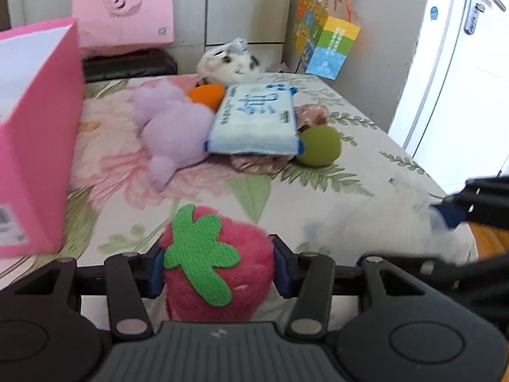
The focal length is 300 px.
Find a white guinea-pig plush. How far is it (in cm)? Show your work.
Location: (230, 64)
Opposite edges: (196, 67), (256, 58)
Size in the image = sqrt((256 - 196)^2 + (67 - 58)^2) = 61 px
Real size: about 7.6 cm
Depth = focal length * real size / size in the image = 300 * 7.6 / 61 = 37.4 cm
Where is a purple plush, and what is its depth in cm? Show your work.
Location: (177, 125)
Opposite edges: (142, 141), (213, 121)
Size in the image = sqrt((213 - 142)^2 + (141 - 121)^2) = 74 px
Real size: about 6.7 cm
Depth = focal length * real size / size in the image = 300 * 6.7 / 74 = 27.2 cm
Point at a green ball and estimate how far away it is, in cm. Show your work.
Location: (321, 140)
Opposite edges: (318, 125), (318, 166)
Size in the image = 166 - 125 = 41 px
Real size: about 3.9 cm
Depth = focal length * real size / size in the image = 300 * 3.9 / 41 = 28.5 cm
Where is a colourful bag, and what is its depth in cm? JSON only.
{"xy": [325, 32], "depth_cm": 69.8}
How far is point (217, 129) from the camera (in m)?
0.26
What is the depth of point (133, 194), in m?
0.24
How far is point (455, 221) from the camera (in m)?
0.16
